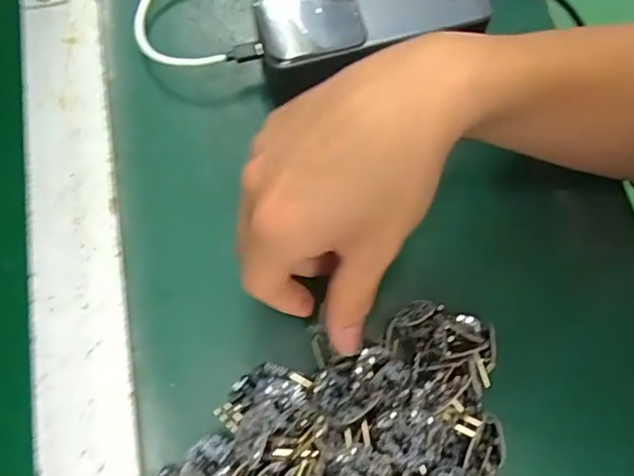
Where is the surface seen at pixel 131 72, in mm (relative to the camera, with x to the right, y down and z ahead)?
(-117, -104, 348)

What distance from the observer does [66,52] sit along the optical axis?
0.352m

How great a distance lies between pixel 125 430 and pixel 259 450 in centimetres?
8.1

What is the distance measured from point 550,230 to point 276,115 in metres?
0.179

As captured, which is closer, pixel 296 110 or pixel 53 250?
pixel 296 110

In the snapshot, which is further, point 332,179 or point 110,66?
point 110,66

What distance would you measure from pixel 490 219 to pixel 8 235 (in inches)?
12.98

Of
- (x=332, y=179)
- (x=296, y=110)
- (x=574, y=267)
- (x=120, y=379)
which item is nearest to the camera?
(x=332, y=179)

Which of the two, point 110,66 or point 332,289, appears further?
point 110,66

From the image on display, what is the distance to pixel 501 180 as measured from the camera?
32.0 centimetres

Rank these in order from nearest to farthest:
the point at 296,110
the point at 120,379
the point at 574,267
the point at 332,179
the point at 332,179 < the point at 296,110 < the point at 120,379 < the point at 574,267

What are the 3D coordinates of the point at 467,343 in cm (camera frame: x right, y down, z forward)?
(7.5, 5.2, 27.8)

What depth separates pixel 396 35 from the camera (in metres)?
0.304

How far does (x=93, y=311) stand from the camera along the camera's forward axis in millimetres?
303

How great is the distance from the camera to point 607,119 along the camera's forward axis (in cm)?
27.4

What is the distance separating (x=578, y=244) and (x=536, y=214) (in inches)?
1.15

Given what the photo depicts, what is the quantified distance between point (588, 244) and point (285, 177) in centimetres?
20.0

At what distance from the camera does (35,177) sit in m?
0.325

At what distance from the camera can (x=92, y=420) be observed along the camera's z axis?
287 millimetres

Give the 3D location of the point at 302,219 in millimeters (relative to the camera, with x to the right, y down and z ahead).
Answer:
(-6, -7, 218)

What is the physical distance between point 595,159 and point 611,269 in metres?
0.067

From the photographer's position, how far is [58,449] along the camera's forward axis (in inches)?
11.17

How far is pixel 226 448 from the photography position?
263 mm
